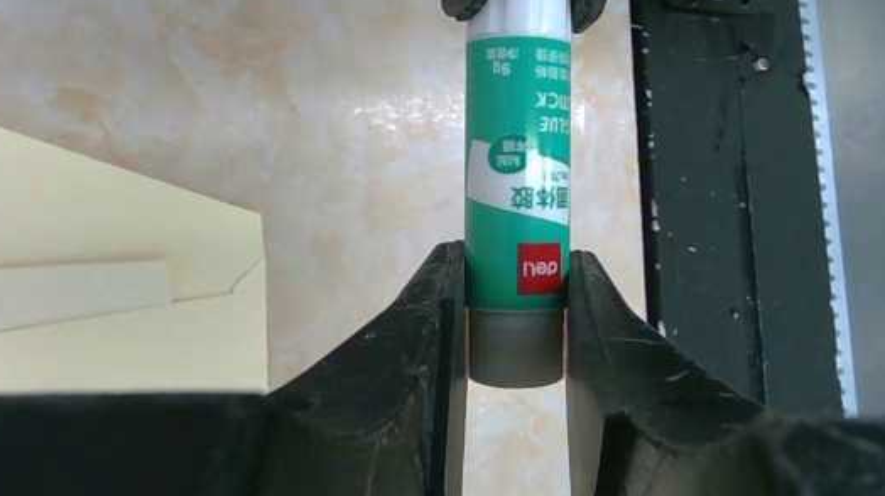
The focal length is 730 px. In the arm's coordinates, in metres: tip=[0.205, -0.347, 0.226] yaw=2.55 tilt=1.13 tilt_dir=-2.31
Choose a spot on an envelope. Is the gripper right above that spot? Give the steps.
Envelope: pixel (9, 267)
Spot straight below the gripper: (515, 270)
Gap right in the picture ≈ -0.154 m
Gap up in the picture ≈ 0.016 m
Picture right, in the arm's axes = (cos(yaw), sin(yaw)) = (cos(2.55), sin(2.55)) = (-0.830, 0.558)
Picture up, in the arm's axes = (-sin(yaw), cos(yaw)) = (-0.558, -0.830)
Move = gap right × picture right + gap up × picture up = -0.154 × (-0.830, 0.558) + 0.016 × (-0.558, -0.830) = (0.119, -0.099) m
New position = tip + move = (0.205, -0.347) + (0.119, -0.099) = (0.324, -0.446) m
Length of the move = √(0.119² + (-0.099)²) = 0.155 m
Lined up (within 0.02 m)? 0.155 ≥ 0.02, so no
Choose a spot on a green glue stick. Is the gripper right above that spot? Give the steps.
Green glue stick: pixel (521, 27)
Spot straight below the gripper: (515, 270)
Gap right in the picture ≈ -0.010 m
Gap up in the picture ≈ 0.038 m
Picture right, in the arm's axes = (cos(yaw), sin(yaw)) = (cos(2.55), sin(2.55)) = (-0.830, 0.558)
Picture up, in the arm's axes = (-sin(yaw), cos(yaw)) = (-0.558, -0.830)
Move = gap right × picture right + gap up × picture up = -0.010 × (-0.830, 0.558) + 0.038 × (-0.558, -0.830) = (-0.013, -0.037) m
New position = tip + move = (0.205, -0.347) + (-0.013, -0.037) = (0.192, -0.384) m
Length of the move = √((-0.013)² + (-0.037)²) = 0.039 m
Lined up (within 0.02 m)? 0.039 ≥ 0.02, so no
